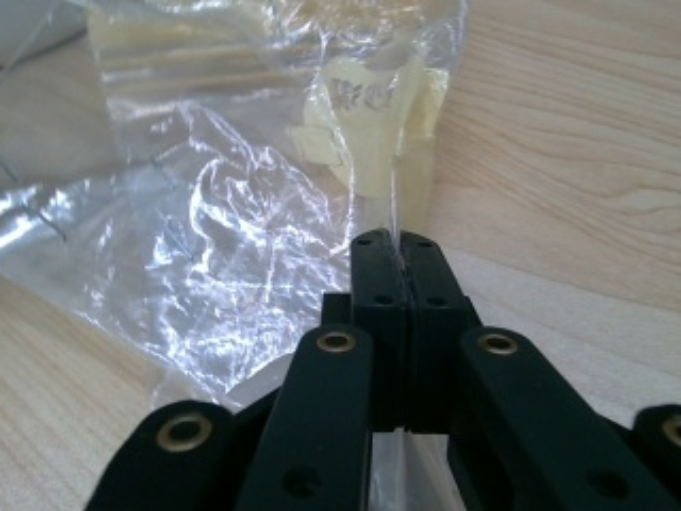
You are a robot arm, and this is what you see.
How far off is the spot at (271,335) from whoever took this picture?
Somewhere near 9.5cm.
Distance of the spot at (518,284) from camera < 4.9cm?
Nope.
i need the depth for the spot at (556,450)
5.1cm, roughly.
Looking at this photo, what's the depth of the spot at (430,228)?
I'd estimate 11.9cm.
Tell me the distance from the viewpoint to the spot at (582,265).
Somewhere near 11.8cm.
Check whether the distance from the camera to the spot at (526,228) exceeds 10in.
Nope.
